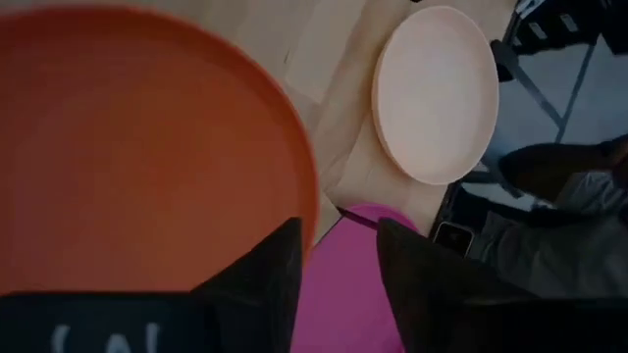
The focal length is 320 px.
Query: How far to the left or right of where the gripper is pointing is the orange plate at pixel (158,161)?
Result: 11.0 centimetres left
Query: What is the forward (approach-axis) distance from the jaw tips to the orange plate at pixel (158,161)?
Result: ~9.4 centimetres
